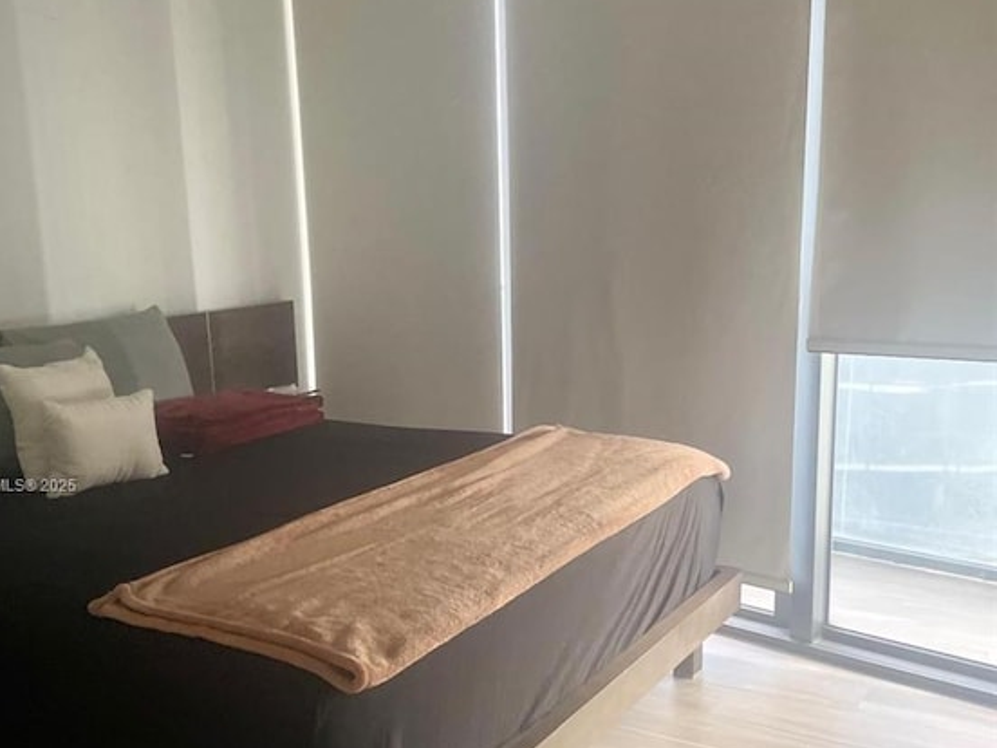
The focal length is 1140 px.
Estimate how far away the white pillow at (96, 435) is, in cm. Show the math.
Edges: (43, 449), (158, 435)
Actual size ≈ 28.3 cm
Size in pixels = √((158 - 43)² + (449 - 435)²) = 116 px
Distance from the camera = focal length × actual size / size in pixels = 1140 × 28.3 / 116 = 278.1 cm
